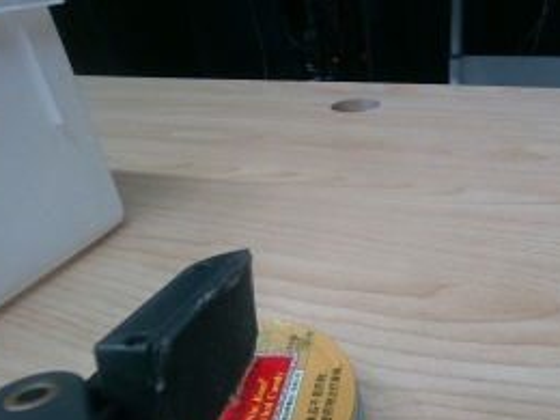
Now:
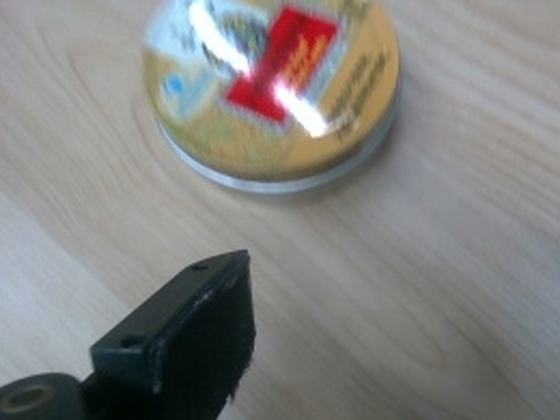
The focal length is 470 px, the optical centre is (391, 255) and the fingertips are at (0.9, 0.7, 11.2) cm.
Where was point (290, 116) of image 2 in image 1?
out of view
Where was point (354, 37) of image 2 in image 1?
[306, 362]
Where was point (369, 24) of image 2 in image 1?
[316, 348]
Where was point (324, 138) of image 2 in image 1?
out of view
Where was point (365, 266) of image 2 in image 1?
out of view
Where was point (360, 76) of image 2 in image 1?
[322, 392]
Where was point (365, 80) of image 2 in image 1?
[326, 395]
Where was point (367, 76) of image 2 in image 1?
[327, 391]
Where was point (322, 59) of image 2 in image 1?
[282, 389]
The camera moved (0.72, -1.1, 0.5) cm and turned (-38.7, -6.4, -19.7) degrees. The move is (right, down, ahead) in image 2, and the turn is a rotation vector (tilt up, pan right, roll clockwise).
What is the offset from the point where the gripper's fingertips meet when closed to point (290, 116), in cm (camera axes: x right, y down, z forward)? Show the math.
Match in image 1: out of view, so can't triangulate
Estimated depth ≈ 12.2 cm
Right of the camera = (x - centre x) × depth / focal length = (290 - 391) × 12.2 / 470 = -2.6 cm
Down from the camera = (y - centre y) × depth / focal length = (116 - 255) × 12.2 / 470 = -3.6 cm
From the fingertips = (right, down, depth) - fingertips = (-2.6, -3.6, 12.2) - (0.9, 0.7, 11.2) = (-3.5, -4.3, 1.0) cm
Is that point where the fingertips would close? no
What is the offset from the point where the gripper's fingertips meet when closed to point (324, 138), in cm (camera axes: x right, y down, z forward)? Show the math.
Match in image 1: out of view, so can't triangulate
Estimated depth ≈ 12.1 cm
Right of the camera = (x - centre x) × depth / focal length = (324 - 391) × 12.1 / 470 = -1.7 cm
Down from the camera = (y - centre y) × depth / focal length = (138 - 255) × 12.1 / 470 = -3.0 cm
From the fingertips = (right, down, depth) - fingertips = (-1.7, -3.0, 12.1) - (0.9, 0.7, 11.2) = (-2.6, -3.7, 0.9) cm
Is that point where the fingertips would close? no
